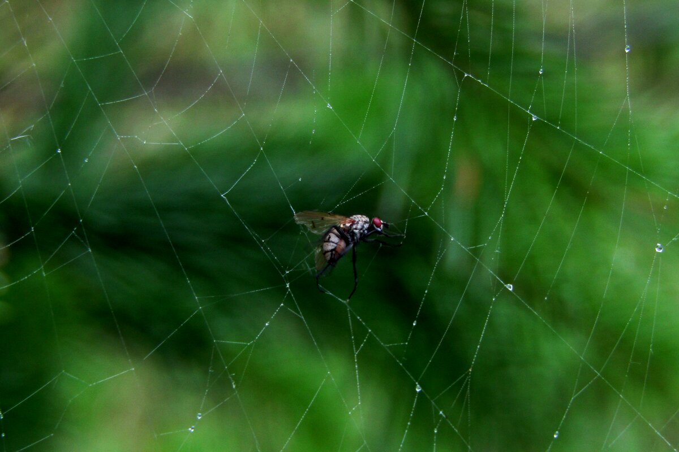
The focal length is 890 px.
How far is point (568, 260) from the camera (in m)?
0.075
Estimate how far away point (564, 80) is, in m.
0.076
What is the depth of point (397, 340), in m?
0.070
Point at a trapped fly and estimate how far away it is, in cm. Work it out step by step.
Pixel: (340, 237)
Edges: (297, 224), (403, 235)
Span in the image = sqrt((403 - 297)^2 + (235 - 224)^2) = 107 px
True span: about 1.1 cm
Distance from the camera = focal length * true span / span in the image = 890 * 1.1 / 107 = 9.1 cm
